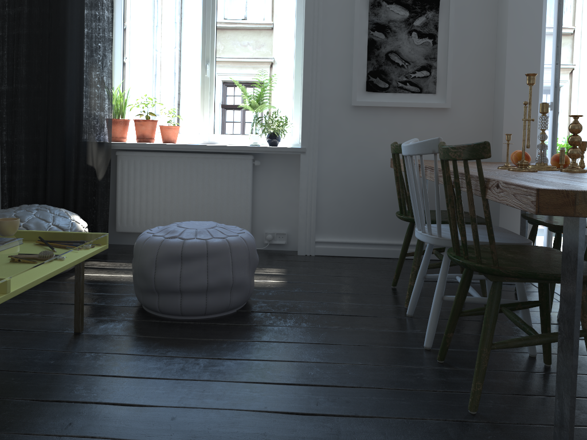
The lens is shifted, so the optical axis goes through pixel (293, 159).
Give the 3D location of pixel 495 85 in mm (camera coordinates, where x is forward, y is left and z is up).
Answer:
(3514, -1407, 517)

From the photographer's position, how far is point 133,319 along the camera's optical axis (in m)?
2.25

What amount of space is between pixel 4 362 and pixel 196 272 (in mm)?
773

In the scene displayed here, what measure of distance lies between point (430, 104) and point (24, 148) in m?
2.85

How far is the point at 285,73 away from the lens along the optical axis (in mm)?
4077

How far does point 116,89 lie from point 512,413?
3287 millimetres

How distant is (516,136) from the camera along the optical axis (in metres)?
3.35

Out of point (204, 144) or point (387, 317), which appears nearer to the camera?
point (387, 317)

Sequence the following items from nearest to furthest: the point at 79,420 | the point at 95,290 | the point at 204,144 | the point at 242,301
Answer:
1. the point at 79,420
2. the point at 242,301
3. the point at 95,290
4. the point at 204,144

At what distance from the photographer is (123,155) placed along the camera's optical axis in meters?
3.68

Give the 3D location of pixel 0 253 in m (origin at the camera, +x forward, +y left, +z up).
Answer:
(7.88, 4.58, -1.46)

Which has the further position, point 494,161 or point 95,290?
point 494,161

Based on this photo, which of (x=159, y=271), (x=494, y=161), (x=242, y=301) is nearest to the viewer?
(x=159, y=271)

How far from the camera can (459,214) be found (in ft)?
5.34

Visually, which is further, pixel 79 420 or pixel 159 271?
pixel 159 271

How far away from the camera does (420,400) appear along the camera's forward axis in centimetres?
160

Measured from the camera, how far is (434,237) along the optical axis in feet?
6.69

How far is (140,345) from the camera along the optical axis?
197 centimetres

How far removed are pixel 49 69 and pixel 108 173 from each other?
831 millimetres

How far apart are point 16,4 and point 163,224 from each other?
1.84m

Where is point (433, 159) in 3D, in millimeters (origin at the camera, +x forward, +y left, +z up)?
(3571, -987, 2)

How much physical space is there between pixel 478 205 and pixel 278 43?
6.46 ft

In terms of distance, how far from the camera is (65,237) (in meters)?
8.01
